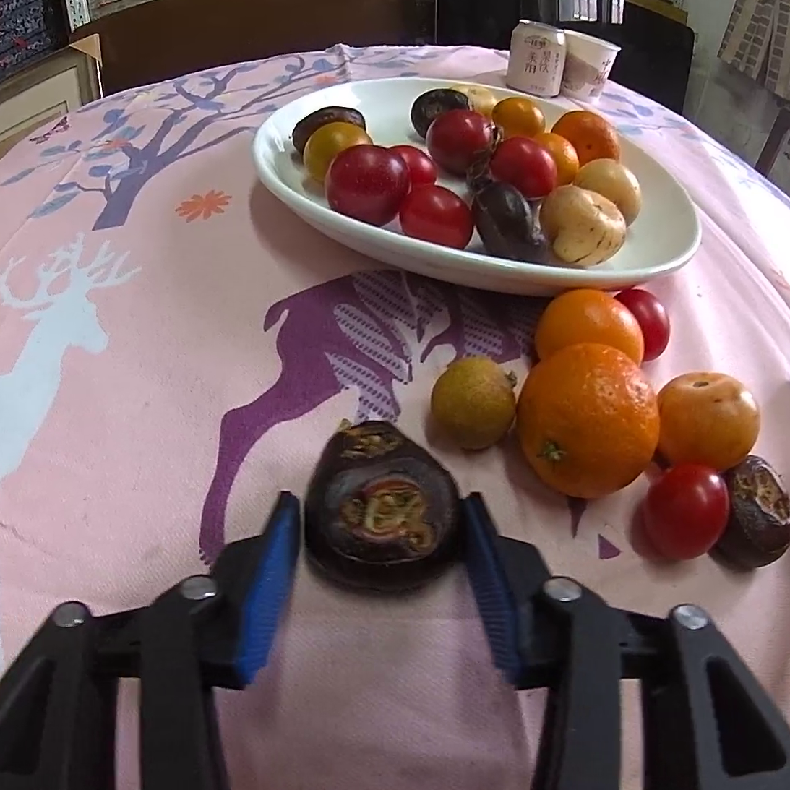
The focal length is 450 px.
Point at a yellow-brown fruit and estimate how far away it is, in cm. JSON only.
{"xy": [471, 400], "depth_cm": 12.9}
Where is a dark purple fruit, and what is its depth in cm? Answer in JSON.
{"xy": [381, 505], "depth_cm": 11.0}
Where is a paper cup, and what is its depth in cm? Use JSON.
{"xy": [591, 64], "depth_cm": 36.4}
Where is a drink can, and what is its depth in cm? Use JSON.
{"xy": [535, 56], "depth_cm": 36.3}
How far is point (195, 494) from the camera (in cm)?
12.9
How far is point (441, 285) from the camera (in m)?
0.185
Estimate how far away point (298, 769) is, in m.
0.082
